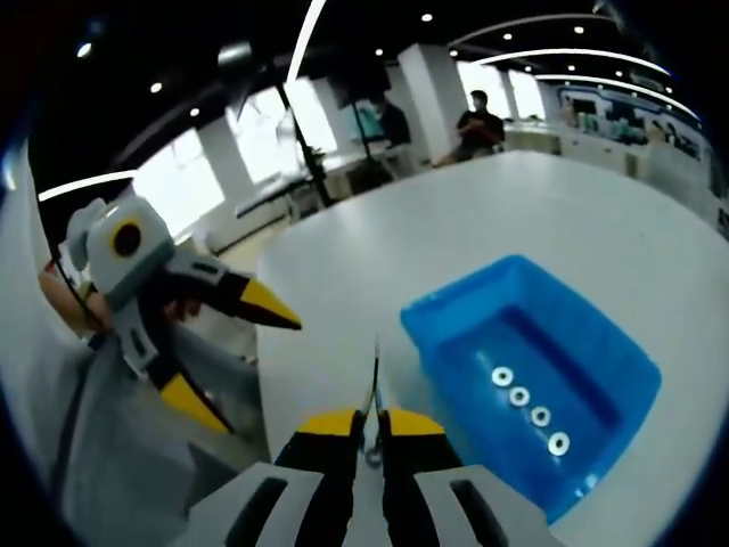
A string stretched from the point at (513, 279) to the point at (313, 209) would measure 218 centimeters.
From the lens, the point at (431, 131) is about 338 centimeters away.
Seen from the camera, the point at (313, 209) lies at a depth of 213 centimeters.
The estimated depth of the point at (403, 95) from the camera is 329 centimeters.
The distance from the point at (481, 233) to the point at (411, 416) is 32 centimeters.
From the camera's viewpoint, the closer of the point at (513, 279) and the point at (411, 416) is the point at (411, 416).
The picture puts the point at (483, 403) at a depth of 15 centimeters.
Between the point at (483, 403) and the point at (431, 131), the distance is 441 centimeters.
